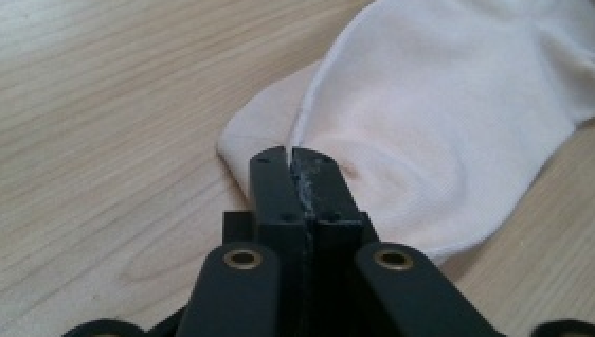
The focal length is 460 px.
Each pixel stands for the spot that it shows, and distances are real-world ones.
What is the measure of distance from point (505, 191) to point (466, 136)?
0.024 metres

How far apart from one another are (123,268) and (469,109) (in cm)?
14.4

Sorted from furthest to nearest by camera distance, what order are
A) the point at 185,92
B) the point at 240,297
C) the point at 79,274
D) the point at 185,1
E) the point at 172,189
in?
the point at 185,1, the point at 185,92, the point at 172,189, the point at 79,274, the point at 240,297

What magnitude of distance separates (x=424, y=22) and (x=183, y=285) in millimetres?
147

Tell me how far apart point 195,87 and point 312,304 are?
9.7cm

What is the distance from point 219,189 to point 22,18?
9.3cm

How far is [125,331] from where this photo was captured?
0.060m

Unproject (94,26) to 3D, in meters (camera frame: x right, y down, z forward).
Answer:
(-0.073, -0.051, 0.157)

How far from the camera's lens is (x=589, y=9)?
220mm

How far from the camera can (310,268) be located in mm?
84

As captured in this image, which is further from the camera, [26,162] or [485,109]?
[485,109]

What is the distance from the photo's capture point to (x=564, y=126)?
20.9 centimetres

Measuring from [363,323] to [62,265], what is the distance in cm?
8.0

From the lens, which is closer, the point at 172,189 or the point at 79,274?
the point at 79,274

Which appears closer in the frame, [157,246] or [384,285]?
[384,285]

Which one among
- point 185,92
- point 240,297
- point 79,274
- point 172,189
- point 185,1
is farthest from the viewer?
point 185,1

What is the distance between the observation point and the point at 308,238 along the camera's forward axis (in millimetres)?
84

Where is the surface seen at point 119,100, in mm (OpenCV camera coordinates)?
(-58, -22, 144)

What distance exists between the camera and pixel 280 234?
0.081m

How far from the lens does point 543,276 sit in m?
0.163

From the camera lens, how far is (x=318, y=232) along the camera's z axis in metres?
0.083

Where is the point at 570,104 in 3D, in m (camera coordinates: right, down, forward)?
(0.117, -0.027, 0.214)

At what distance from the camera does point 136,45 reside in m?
0.159
